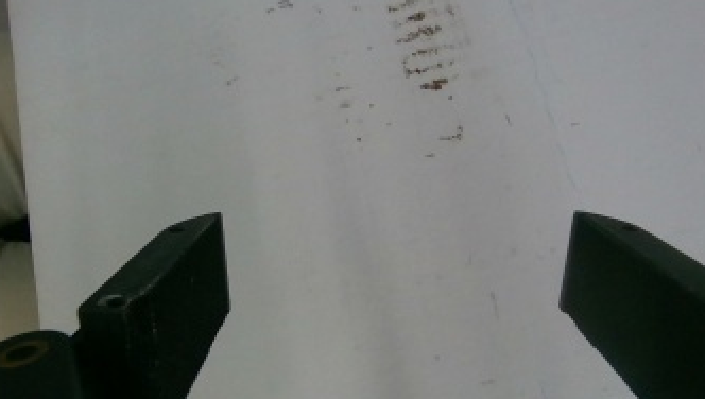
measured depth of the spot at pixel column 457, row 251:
25.1 cm
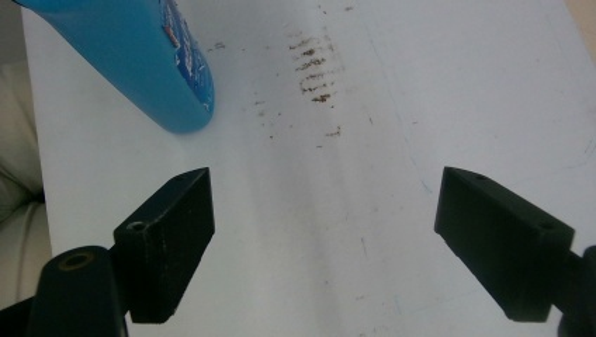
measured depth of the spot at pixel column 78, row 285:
5.6 cm
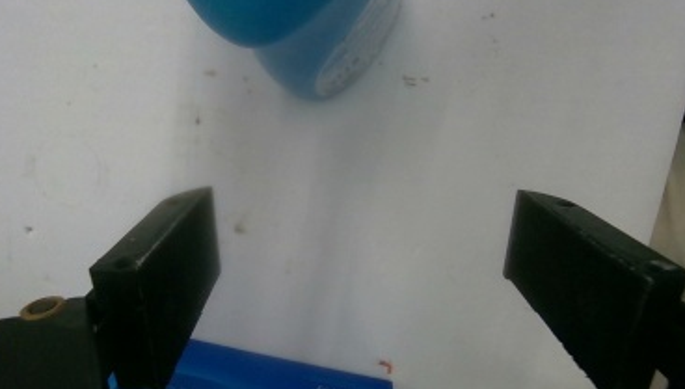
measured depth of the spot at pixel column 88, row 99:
25.8 cm
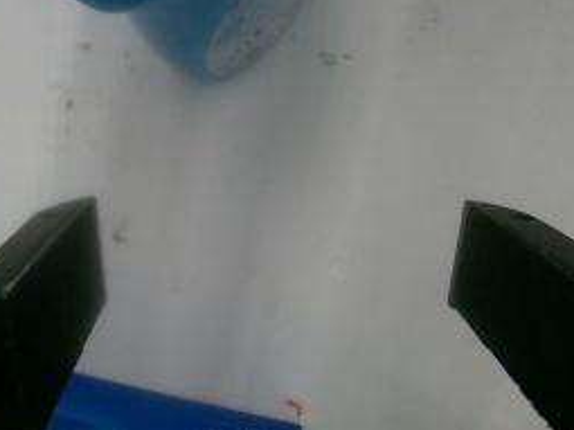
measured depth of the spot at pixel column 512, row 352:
8.9 cm
